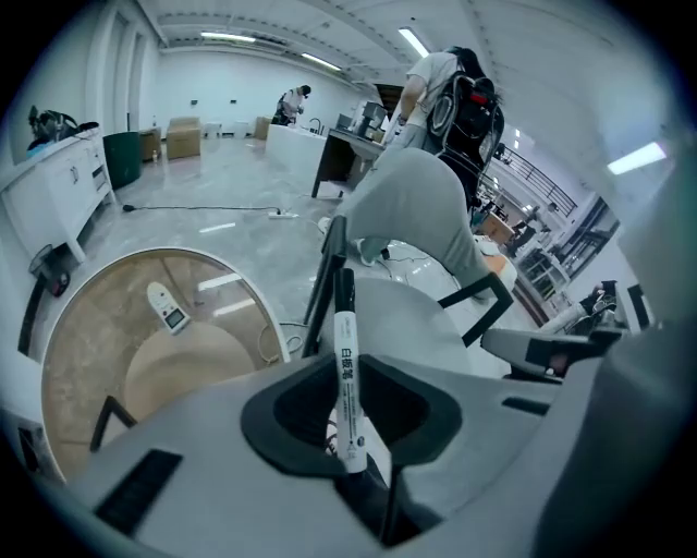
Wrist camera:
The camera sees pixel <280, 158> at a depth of 91 inches.
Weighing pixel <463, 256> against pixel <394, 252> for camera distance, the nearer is pixel <463, 256>.
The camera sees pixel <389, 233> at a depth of 19 inches.
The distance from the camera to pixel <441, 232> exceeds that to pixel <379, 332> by 5 inches.
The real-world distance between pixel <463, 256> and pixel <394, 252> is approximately 42 inches.
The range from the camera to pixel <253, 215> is 47 inches.
